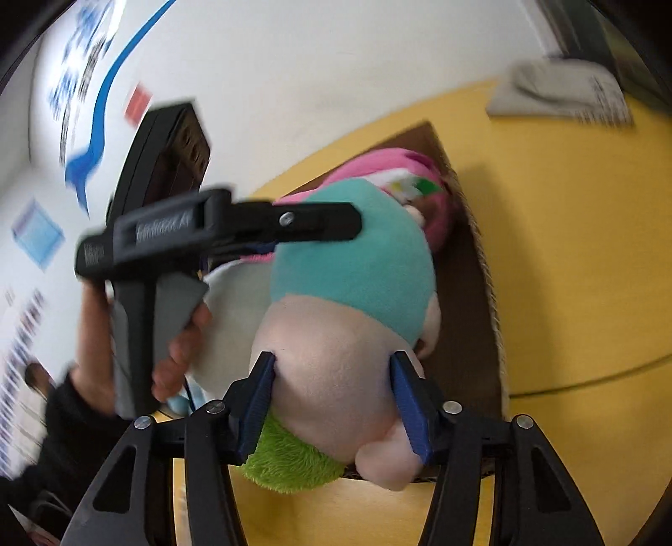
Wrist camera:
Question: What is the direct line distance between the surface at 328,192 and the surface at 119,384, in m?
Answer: Approximately 0.177 m

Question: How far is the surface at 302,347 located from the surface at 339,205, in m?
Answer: Approximately 0.068 m

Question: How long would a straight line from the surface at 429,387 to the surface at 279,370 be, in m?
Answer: Approximately 0.063 m

